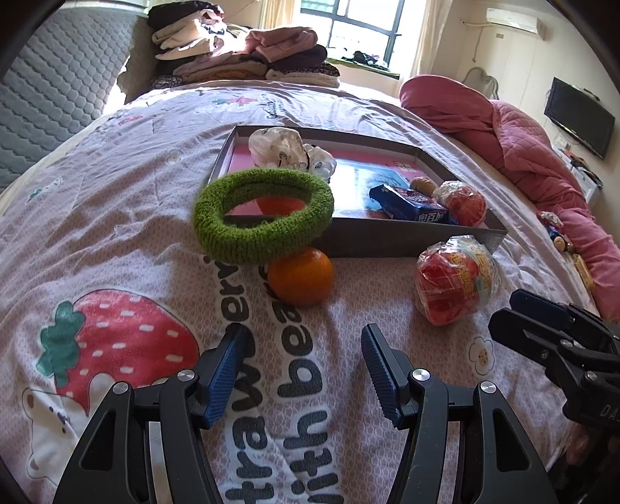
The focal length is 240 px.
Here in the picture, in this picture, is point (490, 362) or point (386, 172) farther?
point (386, 172)

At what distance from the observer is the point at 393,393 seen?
7.1 centimetres

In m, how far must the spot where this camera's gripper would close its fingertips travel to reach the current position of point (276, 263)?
0.040

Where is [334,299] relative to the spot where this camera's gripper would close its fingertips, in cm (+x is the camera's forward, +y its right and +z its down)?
(1.5, 1.7, -1.4)

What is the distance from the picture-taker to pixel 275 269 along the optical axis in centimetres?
13.3

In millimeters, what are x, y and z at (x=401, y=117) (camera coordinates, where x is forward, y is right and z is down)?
(616, 304, -476)

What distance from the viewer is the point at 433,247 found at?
141 millimetres

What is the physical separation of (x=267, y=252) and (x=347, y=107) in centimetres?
62.3

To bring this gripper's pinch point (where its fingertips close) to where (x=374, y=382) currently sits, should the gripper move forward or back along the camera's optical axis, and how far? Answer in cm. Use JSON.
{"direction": "back", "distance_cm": 3.5}

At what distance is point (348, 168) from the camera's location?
11.15 inches

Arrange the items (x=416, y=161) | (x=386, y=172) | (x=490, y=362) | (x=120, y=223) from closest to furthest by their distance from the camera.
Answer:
(x=490, y=362), (x=120, y=223), (x=386, y=172), (x=416, y=161)

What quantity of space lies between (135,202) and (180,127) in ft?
0.793

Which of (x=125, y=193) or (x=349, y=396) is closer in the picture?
(x=349, y=396)

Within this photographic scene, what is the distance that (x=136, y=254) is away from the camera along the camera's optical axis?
152mm

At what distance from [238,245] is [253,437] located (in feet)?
0.306

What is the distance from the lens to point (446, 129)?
67.1 centimetres

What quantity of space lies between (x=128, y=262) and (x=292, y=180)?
13.6 centimetres

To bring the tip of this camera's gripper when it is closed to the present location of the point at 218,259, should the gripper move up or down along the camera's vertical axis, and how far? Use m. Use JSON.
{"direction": "up", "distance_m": 0.038}

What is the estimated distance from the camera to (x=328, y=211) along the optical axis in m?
0.129

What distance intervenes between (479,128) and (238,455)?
101.9 cm

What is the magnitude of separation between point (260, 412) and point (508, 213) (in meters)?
0.478

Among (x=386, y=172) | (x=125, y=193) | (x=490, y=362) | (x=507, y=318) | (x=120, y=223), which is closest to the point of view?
(x=507, y=318)

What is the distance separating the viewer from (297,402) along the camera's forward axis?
0.104 m

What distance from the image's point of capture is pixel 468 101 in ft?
1.912

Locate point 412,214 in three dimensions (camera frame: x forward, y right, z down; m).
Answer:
(0.182, 0.088, -0.043)

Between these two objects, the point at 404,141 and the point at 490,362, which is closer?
the point at 490,362

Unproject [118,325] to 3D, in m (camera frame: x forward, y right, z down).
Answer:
(0.104, -0.108, 0.035)
